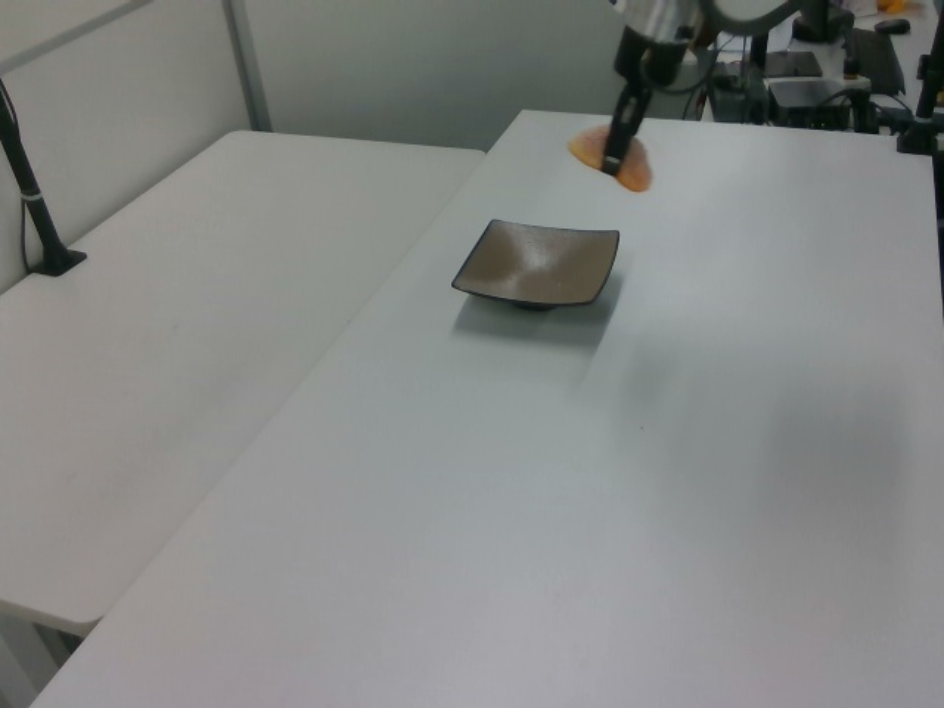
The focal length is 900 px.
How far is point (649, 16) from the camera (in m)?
0.974
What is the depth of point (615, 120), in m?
1.030
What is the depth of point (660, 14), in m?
0.967
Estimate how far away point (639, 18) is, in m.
0.983
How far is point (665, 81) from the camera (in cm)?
102.6
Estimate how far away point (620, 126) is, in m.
1.034
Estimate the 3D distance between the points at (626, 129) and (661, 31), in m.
0.111
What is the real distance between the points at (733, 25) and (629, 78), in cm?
17.4
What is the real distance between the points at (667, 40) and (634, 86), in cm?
6.0
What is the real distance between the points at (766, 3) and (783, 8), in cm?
1.8
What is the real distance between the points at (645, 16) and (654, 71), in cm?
6.2
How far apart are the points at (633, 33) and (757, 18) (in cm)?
19.5
